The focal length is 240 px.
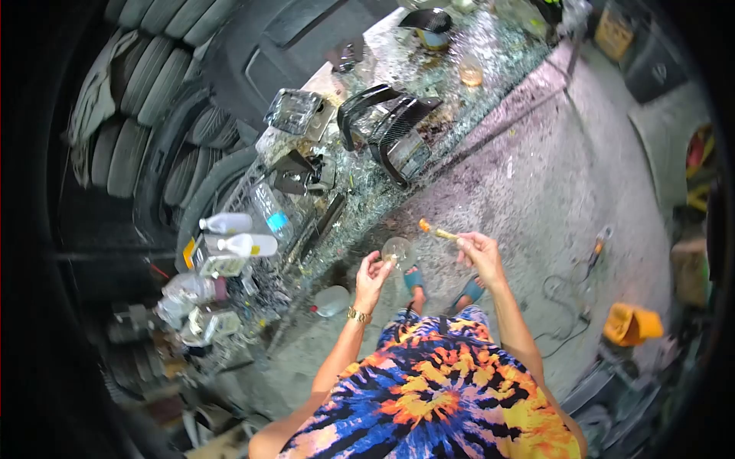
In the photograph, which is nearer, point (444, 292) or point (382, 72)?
point (382, 72)

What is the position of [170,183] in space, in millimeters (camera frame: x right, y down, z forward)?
(-1441, -317, 1269)

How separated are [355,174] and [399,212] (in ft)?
2.366

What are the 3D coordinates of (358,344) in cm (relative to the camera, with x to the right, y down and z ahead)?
(-1.6, 24.8, 45.2)

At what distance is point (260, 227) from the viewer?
38.30 inches

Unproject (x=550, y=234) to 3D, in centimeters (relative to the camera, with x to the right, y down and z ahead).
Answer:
(104.3, 4.6, 103.2)

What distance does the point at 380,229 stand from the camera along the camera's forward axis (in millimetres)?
1434

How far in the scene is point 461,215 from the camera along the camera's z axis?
50.03 inches

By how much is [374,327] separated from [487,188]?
115.3 centimetres

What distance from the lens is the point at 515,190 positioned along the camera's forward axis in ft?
3.755

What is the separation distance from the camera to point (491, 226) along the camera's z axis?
1200 millimetres

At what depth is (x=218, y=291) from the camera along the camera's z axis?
36.67 inches

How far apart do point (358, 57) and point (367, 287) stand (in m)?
0.663

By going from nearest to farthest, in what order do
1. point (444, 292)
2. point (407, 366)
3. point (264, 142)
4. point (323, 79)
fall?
point (407, 366), point (323, 79), point (264, 142), point (444, 292)

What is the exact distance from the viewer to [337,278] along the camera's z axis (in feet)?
5.033

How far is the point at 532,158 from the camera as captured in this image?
42.97 inches

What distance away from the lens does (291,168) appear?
2.489 feet

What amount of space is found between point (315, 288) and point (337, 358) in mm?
1203

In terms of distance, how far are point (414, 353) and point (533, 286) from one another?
1.079 metres

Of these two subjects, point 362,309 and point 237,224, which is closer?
point 362,309

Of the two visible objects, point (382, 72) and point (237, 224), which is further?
point (237, 224)

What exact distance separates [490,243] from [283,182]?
26.22 inches

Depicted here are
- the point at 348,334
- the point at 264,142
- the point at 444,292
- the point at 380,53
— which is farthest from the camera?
the point at 444,292
